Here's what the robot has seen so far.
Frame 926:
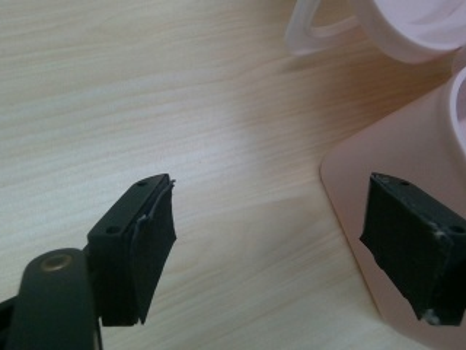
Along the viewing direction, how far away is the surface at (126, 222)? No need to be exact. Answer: roughly 7 cm
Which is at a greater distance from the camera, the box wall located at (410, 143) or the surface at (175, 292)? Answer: the surface at (175, 292)
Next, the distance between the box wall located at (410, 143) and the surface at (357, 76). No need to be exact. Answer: roughly 14 cm
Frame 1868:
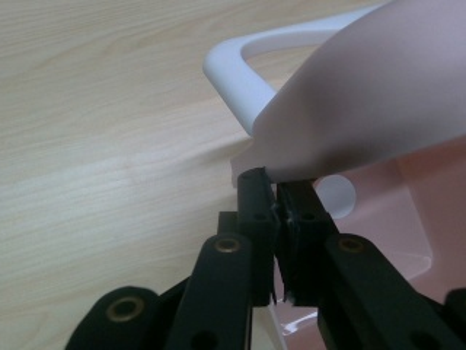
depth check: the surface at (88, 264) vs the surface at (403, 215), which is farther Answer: the surface at (403, 215)
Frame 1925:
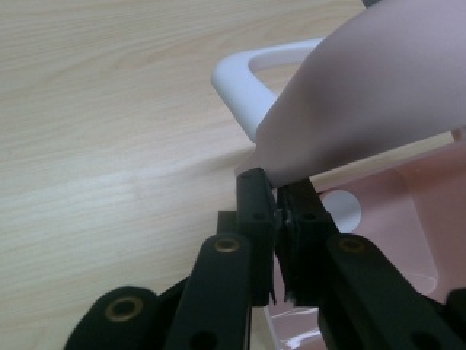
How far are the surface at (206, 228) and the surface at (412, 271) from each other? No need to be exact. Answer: roughly 23 cm
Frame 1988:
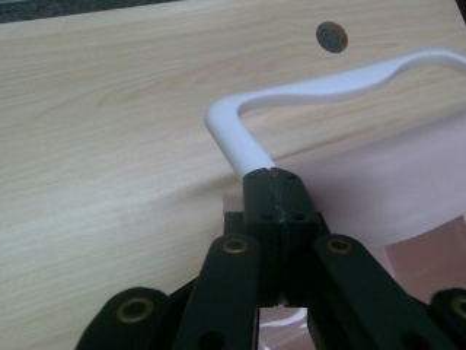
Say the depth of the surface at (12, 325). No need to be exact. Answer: roughly 30 cm
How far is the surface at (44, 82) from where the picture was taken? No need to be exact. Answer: roughly 35 cm
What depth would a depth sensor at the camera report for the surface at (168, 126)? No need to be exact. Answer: roughly 37 cm
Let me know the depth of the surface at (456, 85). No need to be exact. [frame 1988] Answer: roughly 47 cm
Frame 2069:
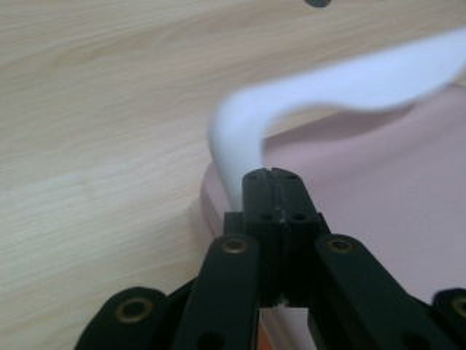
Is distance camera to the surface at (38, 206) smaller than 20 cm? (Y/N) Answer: N
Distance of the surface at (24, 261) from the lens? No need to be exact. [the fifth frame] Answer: roughly 28 cm
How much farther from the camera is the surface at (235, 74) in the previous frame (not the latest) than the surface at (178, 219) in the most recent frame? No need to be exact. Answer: 8 cm
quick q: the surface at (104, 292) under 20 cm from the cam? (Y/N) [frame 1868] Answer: N
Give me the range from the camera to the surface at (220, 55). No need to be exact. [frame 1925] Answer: roughly 34 cm
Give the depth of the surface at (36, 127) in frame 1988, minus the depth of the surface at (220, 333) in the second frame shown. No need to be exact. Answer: 29 cm
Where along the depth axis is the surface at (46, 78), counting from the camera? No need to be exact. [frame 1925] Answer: roughly 32 cm
